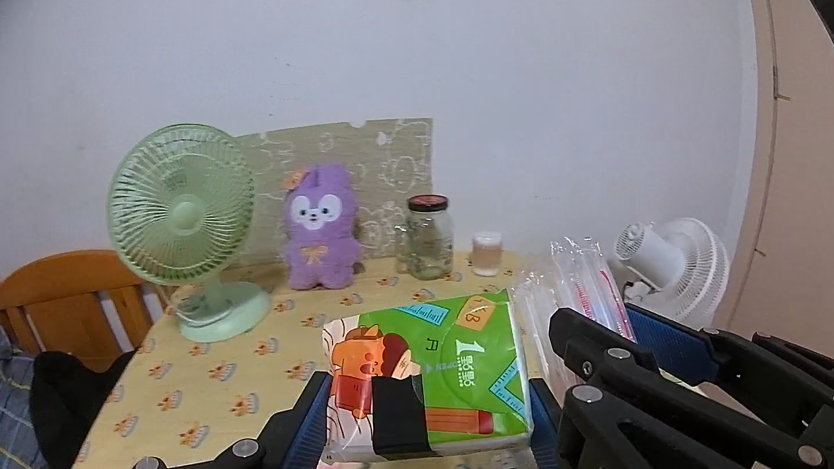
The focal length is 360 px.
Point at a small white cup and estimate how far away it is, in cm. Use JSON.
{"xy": [488, 252], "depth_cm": 64.0}
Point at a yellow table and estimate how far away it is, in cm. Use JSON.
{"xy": [202, 386], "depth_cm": 39.4}
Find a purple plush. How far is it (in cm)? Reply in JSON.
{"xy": [321, 226], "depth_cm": 58.5}
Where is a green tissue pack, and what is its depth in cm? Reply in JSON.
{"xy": [429, 374], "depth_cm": 10.7}
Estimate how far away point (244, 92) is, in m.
0.531
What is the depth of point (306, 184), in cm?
59.9
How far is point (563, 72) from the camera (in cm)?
60.9
